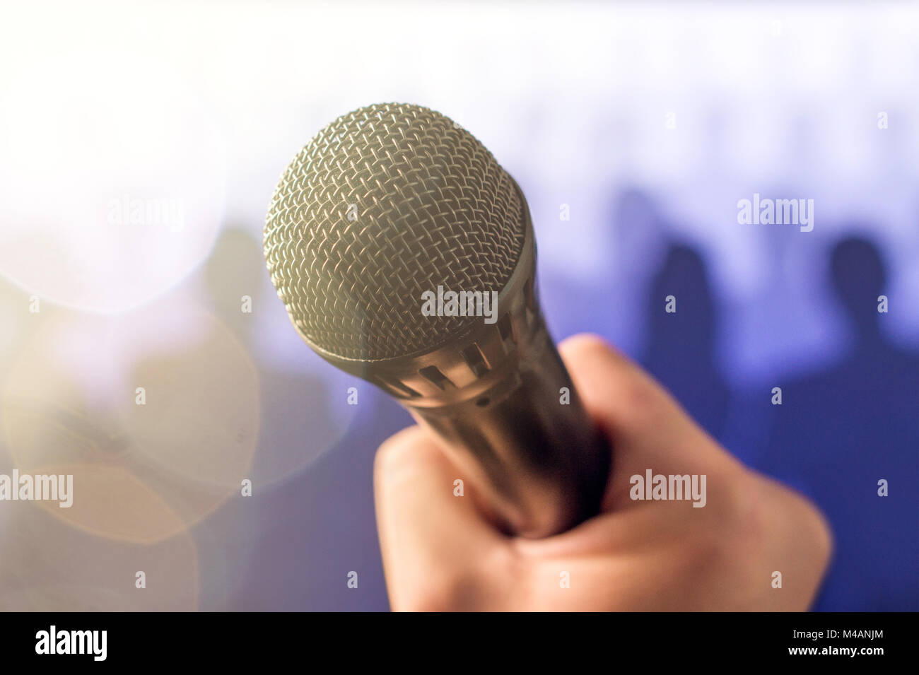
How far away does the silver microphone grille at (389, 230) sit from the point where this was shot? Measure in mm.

141mm

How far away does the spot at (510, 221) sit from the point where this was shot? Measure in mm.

160mm

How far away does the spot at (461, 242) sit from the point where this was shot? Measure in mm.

148mm

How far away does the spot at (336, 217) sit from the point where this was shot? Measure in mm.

143mm

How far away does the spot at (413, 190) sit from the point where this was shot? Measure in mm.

145mm

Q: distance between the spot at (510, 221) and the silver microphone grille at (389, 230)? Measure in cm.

3.0cm

